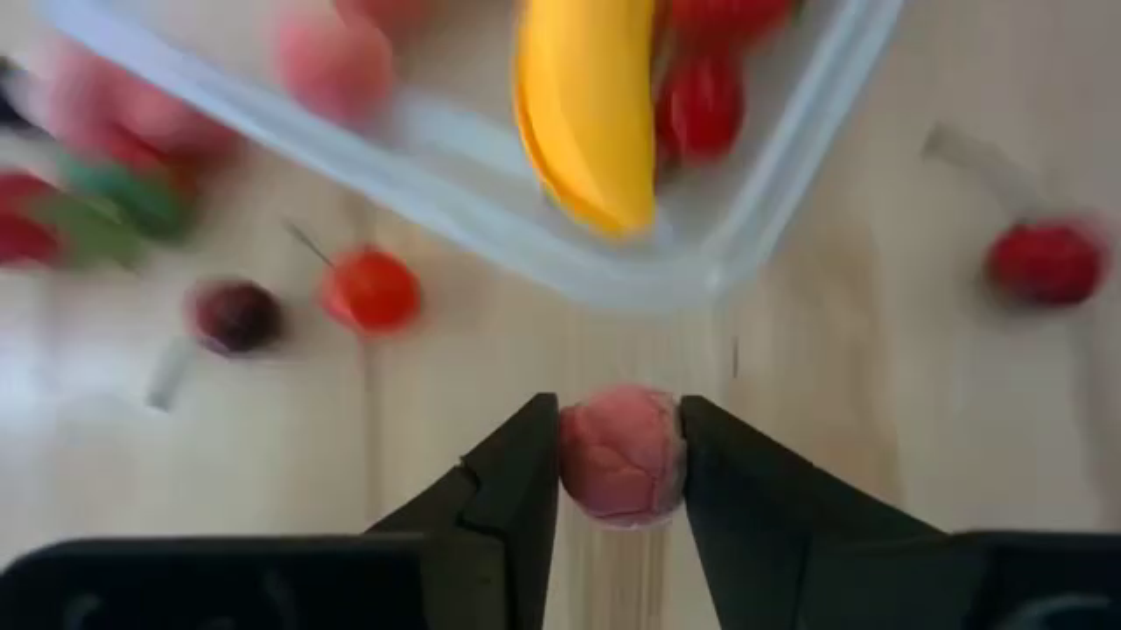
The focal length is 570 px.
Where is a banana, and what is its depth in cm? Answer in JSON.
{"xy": [587, 105], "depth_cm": 13.6}
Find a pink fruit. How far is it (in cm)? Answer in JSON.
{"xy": [619, 457], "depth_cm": 8.9}
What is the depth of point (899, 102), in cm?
15.8
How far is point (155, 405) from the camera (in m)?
0.178
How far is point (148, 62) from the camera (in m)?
0.189
